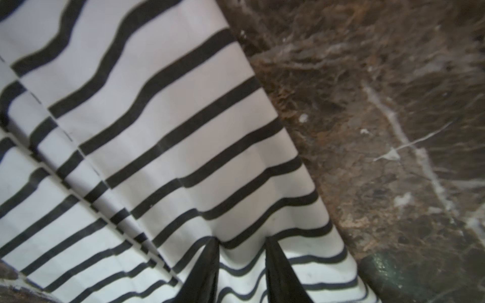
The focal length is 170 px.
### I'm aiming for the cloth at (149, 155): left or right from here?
left

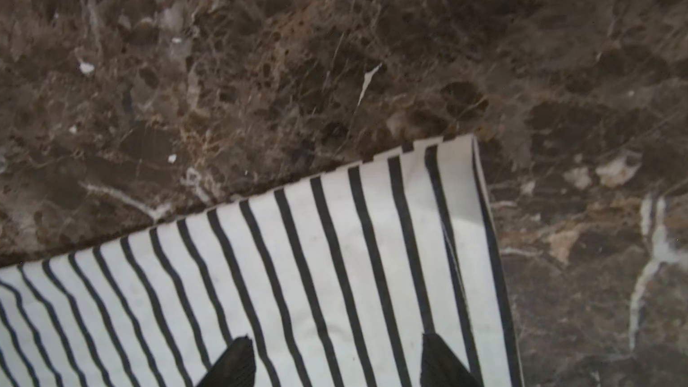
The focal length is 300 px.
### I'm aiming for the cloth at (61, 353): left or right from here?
left

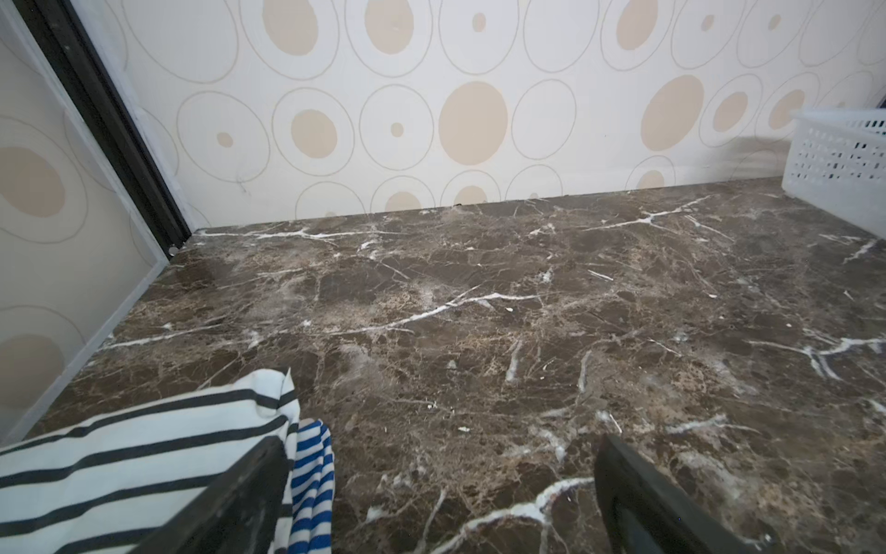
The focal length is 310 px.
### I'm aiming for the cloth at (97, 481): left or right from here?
left

